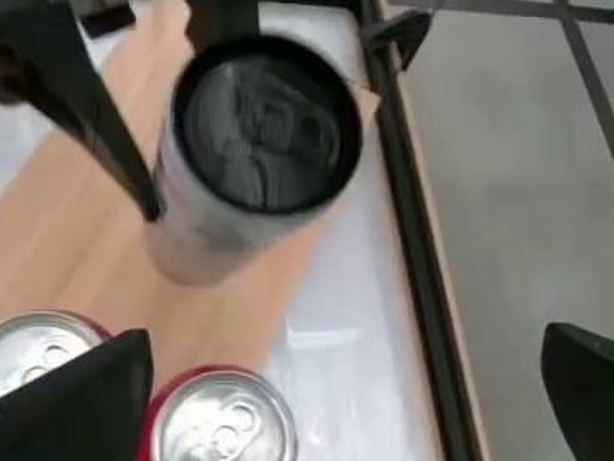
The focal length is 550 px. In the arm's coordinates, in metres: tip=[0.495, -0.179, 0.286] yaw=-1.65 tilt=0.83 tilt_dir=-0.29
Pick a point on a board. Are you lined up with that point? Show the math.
Board: at (39, 242)
Where the gripper would land if lowered straight down: (252, 446)
Gap right in the picture ~ -0.121 m
Gap up in the picture ~ 0.131 m
Picture right, in the arm's axes = (cos(yaw), sin(yaw)) = (cos(-1.65), sin(-1.65)) = (-0.079, -0.997)
Picture up, in the arm's axes = (-sin(yaw), cos(yaw)) = (0.997, -0.079)
Move = gap right * picture right + gap up * picture up = -0.121 * (-0.079, -0.997) + 0.131 * (0.997, -0.079) = (0.140, 0.110) m
Goal = tip + move = (0.495, -0.179) + (0.140, 0.110) = (0.635, -0.069) m
Distance to move = sqrt(0.140**2 + 0.110**2) = 0.178 m
Lined up (within 0.02 m)? 0.178 >= 0.02, so no
